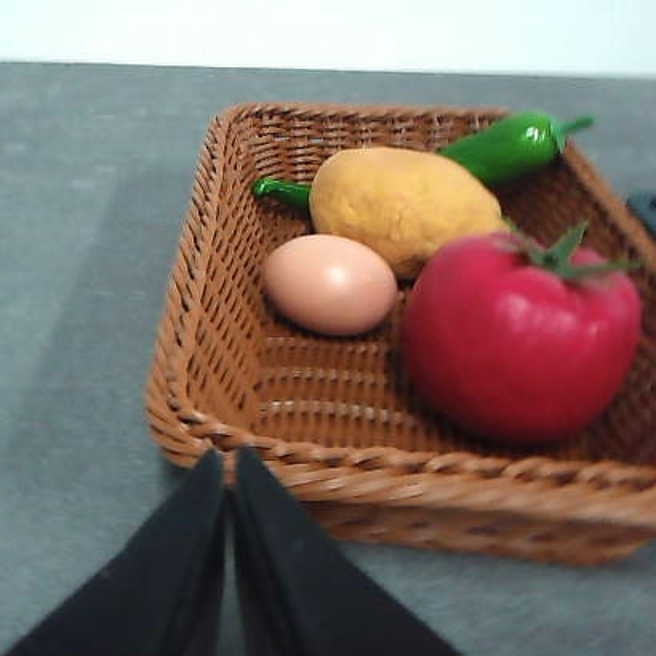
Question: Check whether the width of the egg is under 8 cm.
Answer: Yes.

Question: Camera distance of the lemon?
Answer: About 33.6 cm from the camera.

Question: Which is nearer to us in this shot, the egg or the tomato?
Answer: The tomato sits closer.

